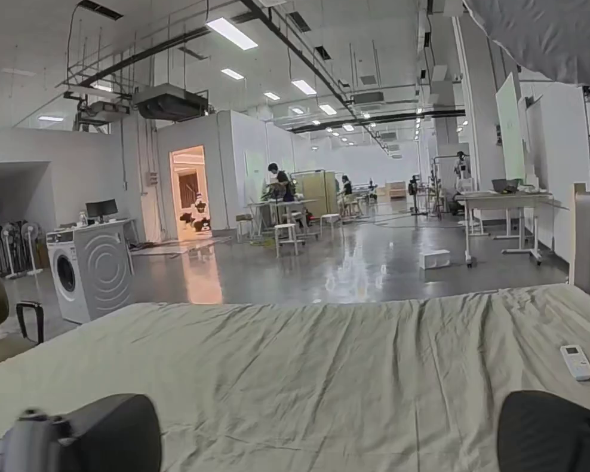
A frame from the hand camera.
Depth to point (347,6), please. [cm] 636 centimetres.
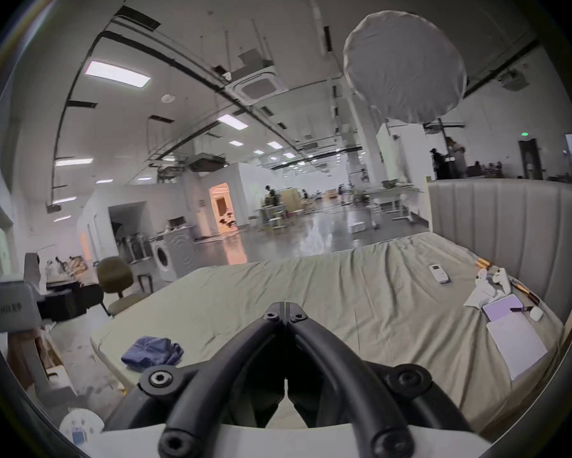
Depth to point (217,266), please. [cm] 145 centimetres.
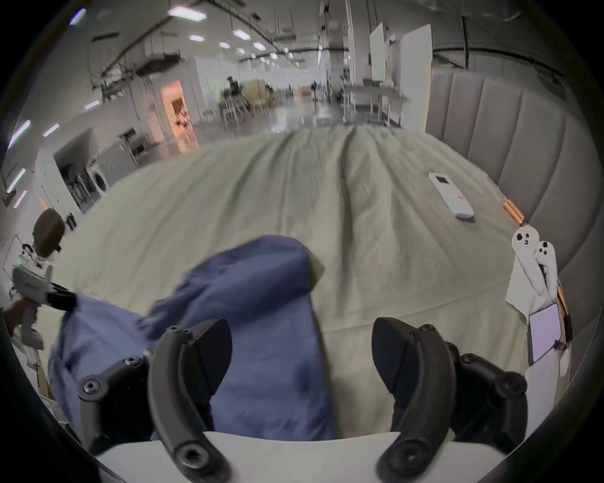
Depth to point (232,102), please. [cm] 427 centimetres.
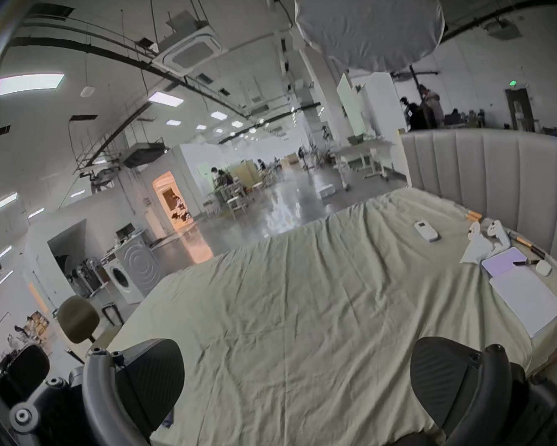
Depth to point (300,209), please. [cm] 349 centimetres.
